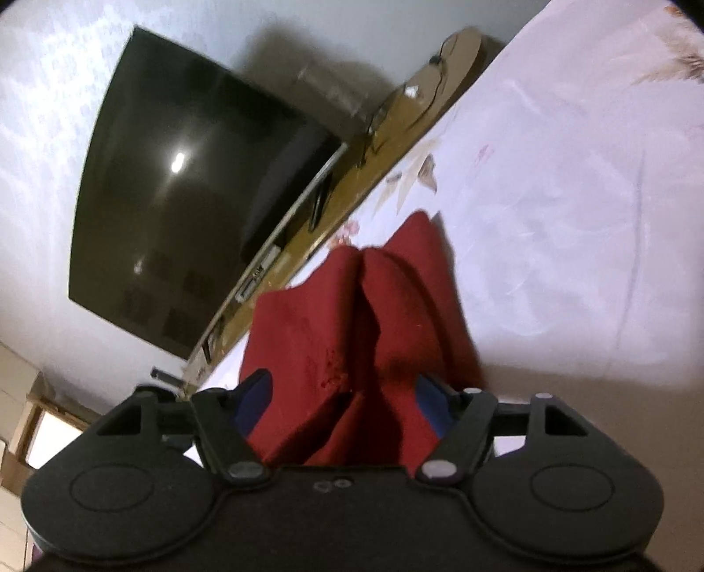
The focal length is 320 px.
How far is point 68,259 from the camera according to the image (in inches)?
52.31

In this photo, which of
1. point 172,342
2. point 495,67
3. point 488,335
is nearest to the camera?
point 488,335

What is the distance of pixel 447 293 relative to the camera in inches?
8.36

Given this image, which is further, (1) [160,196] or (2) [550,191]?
(1) [160,196]

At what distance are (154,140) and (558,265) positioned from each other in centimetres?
97.5

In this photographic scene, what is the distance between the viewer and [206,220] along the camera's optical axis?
0.93m

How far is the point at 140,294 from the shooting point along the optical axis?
3.670 feet

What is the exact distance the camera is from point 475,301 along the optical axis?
19.4 centimetres

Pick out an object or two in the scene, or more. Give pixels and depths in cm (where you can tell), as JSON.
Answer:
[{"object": "large dark flat screen", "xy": [185, 198], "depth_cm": 86.8}, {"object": "cable", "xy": [441, 86]}]

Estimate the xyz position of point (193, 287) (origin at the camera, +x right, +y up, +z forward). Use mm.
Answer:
(-554, 57, 1116)

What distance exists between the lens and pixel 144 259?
3.306ft

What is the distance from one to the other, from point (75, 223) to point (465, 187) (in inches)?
49.41

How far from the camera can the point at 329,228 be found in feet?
2.58

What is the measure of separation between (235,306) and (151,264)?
373 mm

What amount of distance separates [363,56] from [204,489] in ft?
3.70

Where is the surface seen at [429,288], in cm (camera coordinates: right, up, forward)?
(5.8, 1.0, 22.1)

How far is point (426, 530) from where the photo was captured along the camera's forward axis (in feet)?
0.14

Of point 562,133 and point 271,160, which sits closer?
point 562,133
